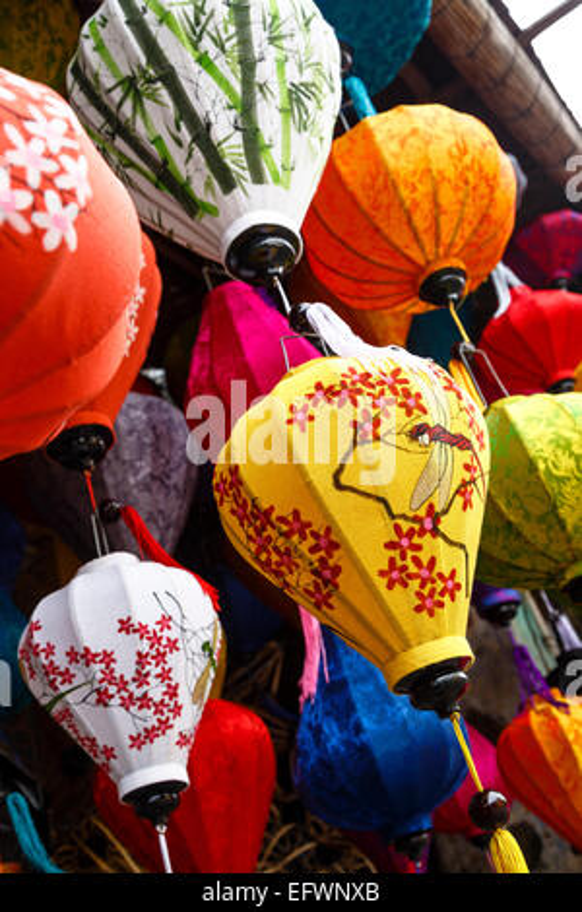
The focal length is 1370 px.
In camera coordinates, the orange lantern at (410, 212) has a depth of 1.79 meters.
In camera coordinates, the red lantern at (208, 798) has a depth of 1.76 meters.
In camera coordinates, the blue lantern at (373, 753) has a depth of 1.76 meters.
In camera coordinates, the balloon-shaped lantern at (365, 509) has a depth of 1.38 meters.
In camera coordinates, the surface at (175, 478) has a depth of 1.98 meters.
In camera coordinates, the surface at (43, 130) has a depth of 1.20 meters.
